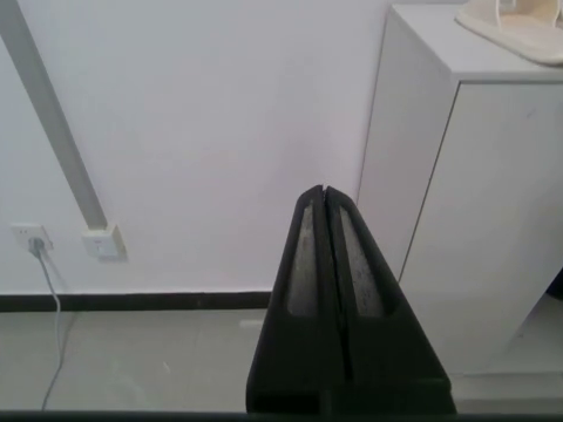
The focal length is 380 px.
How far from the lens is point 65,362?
1053 mm

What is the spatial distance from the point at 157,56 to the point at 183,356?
2.545 feet

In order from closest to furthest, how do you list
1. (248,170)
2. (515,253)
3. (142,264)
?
(515,253) < (248,170) < (142,264)

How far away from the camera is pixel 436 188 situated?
508 millimetres

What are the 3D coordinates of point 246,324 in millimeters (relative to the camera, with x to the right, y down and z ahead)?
(-102, 333, 1131)

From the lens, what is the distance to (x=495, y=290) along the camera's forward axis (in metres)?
0.68

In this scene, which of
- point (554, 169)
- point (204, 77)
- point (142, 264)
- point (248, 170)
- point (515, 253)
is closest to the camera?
point (554, 169)

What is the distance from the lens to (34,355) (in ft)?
3.49

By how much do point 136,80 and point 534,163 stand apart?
0.68 metres

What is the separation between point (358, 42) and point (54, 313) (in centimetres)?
111.3

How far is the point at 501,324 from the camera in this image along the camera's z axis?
759mm

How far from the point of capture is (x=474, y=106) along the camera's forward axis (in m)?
0.43

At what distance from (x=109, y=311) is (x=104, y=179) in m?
0.48

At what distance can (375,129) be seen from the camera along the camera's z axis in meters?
0.74

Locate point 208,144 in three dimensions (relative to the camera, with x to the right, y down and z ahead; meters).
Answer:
(-0.156, -0.141, 0.821)

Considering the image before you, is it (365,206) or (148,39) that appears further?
(365,206)

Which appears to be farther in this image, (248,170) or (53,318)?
(53,318)

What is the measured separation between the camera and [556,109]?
17.47 inches

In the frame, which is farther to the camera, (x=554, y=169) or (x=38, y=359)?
(x=38, y=359)

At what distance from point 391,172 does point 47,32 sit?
0.64 meters

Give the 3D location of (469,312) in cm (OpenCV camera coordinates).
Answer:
(36.2, 19.5, 72.3)

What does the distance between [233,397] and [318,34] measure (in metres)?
0.88

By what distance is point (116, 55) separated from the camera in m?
0.70
